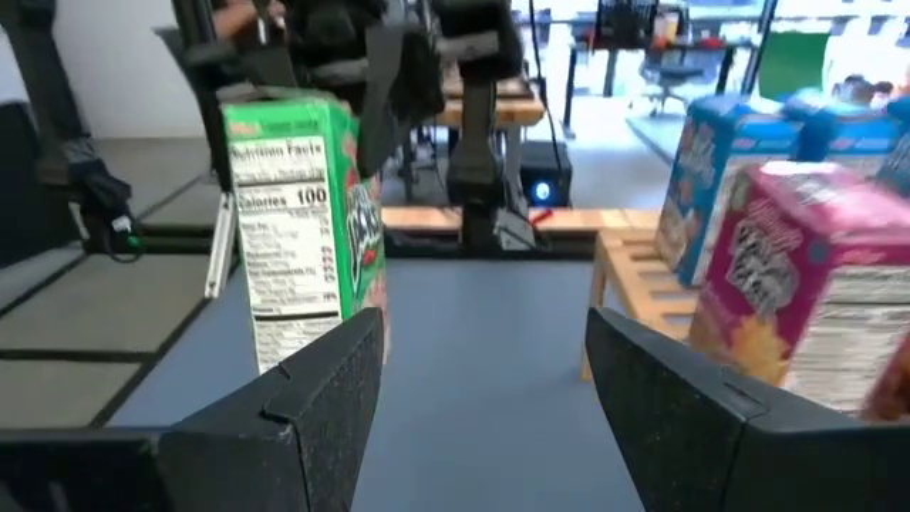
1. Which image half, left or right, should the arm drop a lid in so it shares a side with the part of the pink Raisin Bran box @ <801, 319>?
right
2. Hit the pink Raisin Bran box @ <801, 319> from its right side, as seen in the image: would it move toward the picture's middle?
yes
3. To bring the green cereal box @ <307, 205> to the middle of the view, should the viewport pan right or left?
left
